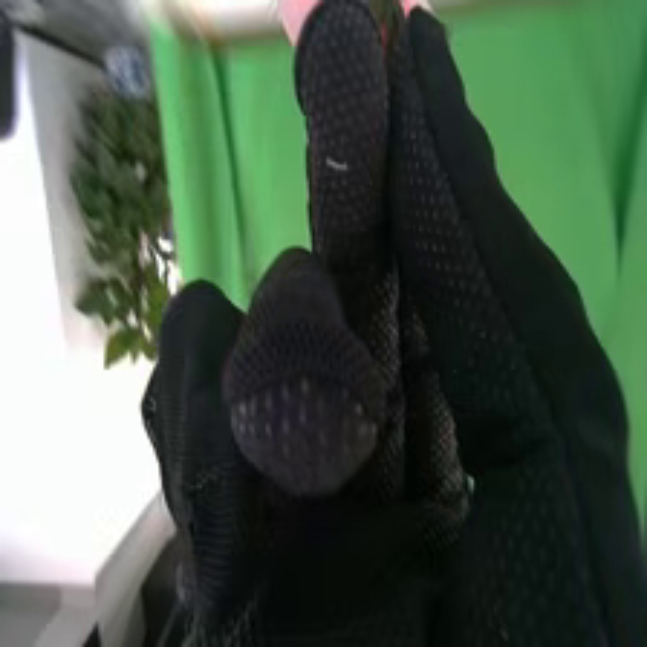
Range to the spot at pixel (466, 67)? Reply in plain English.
From the viewpoint of this photo, the spot at pixel (466, 67) is 1.013 m away.
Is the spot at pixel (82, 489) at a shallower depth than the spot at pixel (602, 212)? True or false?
false
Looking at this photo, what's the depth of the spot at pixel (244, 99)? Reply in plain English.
The spot at pixel (244, 99) lies at roughly 1.244 m from the camera.
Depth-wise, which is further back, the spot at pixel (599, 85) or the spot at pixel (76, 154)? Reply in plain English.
Of the spot at pixel (599, 85) and the spot at pixel (76, 154), the one farther from the camera is the spot at pixel (76, 154).
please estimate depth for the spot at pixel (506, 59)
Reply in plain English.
The spot at pixel (506, 59) sits 1.001 m from the camera.
